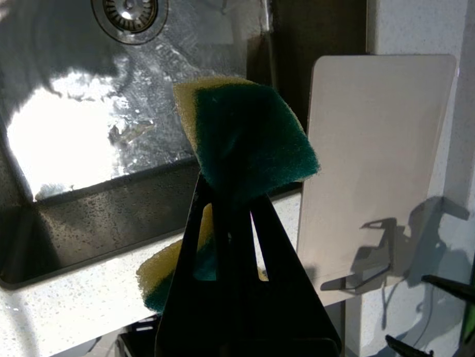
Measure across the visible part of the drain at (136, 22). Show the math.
Actual span ≈ 10.2 cm
Endpoints: (98, 22), (164, 22)
Span in pixels = 164 - 98 = 66 px
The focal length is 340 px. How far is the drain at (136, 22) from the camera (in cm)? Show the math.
Distance = focal length * actual span / span in pixels = 340 * 10.2 / 66 = 52.5 cm
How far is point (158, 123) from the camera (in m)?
0.573
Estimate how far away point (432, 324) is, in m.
0.693
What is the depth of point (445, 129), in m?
0.529
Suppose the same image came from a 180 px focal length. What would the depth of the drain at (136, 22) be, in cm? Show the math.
Distance = focal length * actual span / span in pixels = 180 * 10.2 / 66 = 27.8 cm
